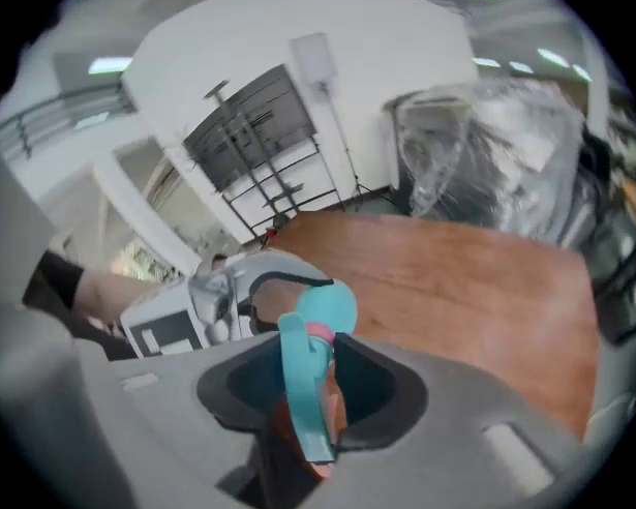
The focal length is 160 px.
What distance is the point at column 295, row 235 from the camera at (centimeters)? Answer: 59.3
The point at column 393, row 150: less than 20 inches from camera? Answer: No.
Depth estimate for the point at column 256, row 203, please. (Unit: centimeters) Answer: 172.6
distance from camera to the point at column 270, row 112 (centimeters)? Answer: 99.7
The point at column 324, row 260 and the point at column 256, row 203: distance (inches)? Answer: 63.5
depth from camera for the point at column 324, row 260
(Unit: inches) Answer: 17.0
